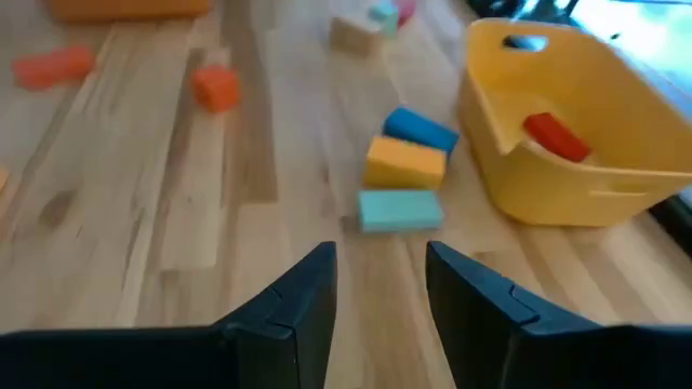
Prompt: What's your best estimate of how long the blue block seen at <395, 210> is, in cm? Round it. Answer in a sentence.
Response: The length of the blue block seen at <395, 210> is about 6 cm.

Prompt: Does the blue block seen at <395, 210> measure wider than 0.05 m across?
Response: No.

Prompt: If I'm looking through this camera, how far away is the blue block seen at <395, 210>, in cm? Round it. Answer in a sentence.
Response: From the lens, the blue block seen at <395, 210> is about 26 cm away.

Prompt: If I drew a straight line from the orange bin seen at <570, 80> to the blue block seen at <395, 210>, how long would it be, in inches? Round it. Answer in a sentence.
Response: As the crow flies, the orange bin seen at <570, 80> to the blue block seen at <395, 210> is 10 in.

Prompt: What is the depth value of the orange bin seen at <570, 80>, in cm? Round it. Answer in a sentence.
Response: The camera sees the orange bin seen at <570, 80> at a depth of 37 cm.

